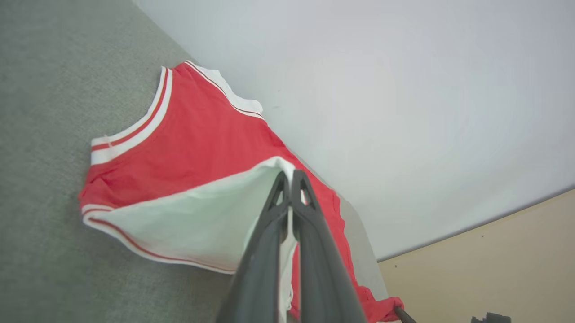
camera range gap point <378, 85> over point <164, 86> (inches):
13.0
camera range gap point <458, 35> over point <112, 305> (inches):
16.0
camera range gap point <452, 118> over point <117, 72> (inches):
19.0
